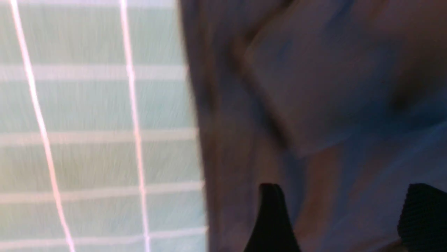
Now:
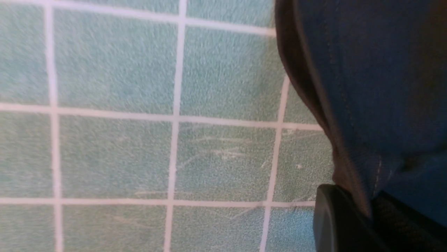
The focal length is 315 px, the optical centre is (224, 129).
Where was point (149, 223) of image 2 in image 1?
out of view
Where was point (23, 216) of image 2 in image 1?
out of view
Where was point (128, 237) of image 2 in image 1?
out of view
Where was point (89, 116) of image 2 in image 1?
[96, 241]
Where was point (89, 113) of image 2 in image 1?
[96, 240]
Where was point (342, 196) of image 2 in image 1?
on the gripper
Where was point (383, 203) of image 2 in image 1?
on the gripper
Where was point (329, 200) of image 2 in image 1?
on the gripper
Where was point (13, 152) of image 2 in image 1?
out of view
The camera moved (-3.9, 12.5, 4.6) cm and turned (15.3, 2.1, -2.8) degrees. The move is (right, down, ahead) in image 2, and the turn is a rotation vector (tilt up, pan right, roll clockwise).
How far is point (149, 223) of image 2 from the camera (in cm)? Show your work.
Match in image 1: out of view, so can't triangulate
Depth by eye: about 14.9 cm
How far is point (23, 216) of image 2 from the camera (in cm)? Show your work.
Match in image 1: out of view, so can't triangulate
Depth by eye: about 13.7 cm
